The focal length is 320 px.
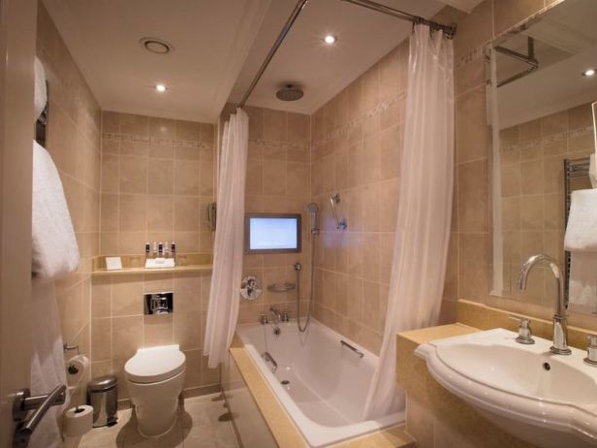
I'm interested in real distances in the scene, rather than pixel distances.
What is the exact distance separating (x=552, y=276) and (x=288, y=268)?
214cm

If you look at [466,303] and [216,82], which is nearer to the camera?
[466,303]

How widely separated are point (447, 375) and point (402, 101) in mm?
1541

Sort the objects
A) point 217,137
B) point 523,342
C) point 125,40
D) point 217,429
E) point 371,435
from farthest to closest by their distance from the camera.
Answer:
point 217,137 → point 217,429 → point 125,40 → point 371,435 → point 523,342

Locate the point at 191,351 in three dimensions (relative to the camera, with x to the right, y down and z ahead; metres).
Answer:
(-0.89, 1.08, 2.76)

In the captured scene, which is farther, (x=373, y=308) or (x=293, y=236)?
(x=293, y=236)

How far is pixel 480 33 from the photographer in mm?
1360

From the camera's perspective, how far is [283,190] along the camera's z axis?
9.70 feet

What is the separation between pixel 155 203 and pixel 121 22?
152 centimetres

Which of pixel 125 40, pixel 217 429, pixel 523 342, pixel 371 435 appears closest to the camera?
pixel 523 342

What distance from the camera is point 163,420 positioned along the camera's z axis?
2.23m

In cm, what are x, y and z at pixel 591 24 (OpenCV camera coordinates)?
(101, -69, 100)

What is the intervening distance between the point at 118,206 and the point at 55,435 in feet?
6.82

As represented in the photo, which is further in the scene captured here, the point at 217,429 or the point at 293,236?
the point at 293,236

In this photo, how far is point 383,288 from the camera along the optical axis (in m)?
2.00

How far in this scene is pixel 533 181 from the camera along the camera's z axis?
3.83ft

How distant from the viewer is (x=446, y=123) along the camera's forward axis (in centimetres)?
141

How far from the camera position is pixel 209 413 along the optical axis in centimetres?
251

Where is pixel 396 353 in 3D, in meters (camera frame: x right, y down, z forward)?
(0.43, 0.56, 1.32)

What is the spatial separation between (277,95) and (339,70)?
58 cm

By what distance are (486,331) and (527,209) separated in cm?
52

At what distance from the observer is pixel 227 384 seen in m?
2.50

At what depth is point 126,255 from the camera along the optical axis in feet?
9.28
